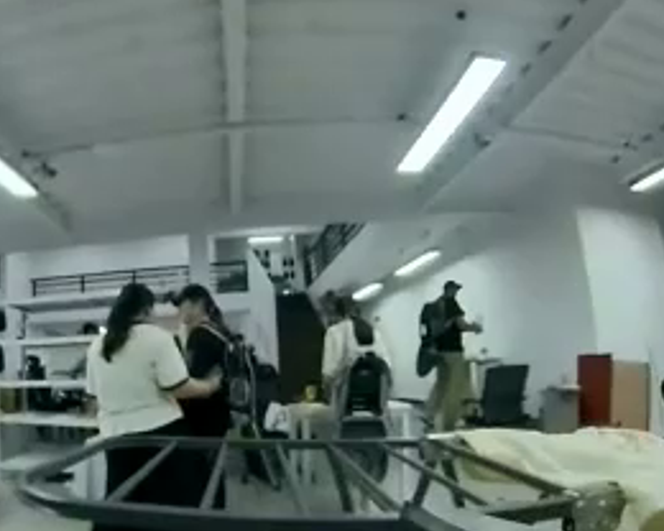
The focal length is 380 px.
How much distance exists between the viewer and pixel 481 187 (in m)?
4.689

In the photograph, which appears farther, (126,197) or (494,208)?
(494,208)

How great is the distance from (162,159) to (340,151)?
1611mm

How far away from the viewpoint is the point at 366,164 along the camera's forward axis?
3992 mm

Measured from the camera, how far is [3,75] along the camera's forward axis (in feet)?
5.726

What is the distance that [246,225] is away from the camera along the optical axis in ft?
14.222

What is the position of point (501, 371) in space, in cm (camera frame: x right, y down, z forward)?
(176.2, 99.9, 405.8)

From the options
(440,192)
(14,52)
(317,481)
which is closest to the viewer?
(14,52)

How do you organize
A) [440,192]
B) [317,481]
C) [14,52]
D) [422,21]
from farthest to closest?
[440,192] > [317,481] > [422,21] > [14,52]

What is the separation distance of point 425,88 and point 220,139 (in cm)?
161.2

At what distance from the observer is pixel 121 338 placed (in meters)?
1.544

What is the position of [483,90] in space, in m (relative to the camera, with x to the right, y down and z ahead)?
(0.918, -0.999, 2.342)

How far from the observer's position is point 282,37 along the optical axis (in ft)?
7.400

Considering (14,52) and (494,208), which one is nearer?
(14,52)

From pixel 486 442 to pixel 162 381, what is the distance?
1301mm

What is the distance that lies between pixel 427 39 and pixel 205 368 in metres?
2.414

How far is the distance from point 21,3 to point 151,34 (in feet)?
2.416

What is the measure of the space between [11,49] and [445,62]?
272.0 centimetres

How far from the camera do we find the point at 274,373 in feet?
13.187

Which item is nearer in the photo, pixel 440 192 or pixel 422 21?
pixel 422 21

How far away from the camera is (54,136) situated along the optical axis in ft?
8.069

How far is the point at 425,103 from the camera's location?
314.7cm

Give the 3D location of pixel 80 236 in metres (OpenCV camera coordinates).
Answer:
(-2.850, -0.445, 3.904)
